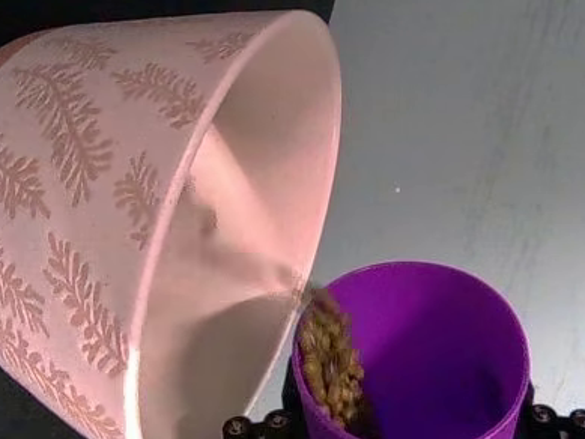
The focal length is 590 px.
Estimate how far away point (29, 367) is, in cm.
13.2
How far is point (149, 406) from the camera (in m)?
0.17
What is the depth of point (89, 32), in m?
0.16
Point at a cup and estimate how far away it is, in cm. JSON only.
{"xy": [121, 182], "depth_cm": 11.6}
